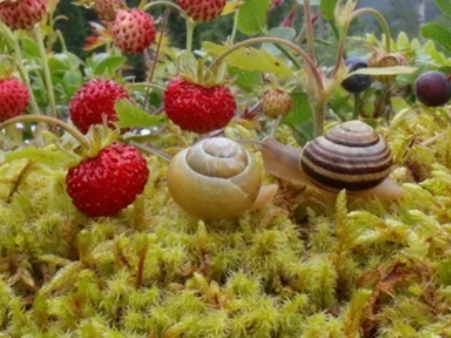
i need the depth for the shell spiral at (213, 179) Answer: 8.3 inches.
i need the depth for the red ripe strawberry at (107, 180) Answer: 8.4 inches.
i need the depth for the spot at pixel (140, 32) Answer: 10.9 inches.
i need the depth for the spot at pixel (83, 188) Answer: 8.4 inches.
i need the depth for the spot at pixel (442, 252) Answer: 7.7 inches.
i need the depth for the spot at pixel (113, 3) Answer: 11.3 inches.
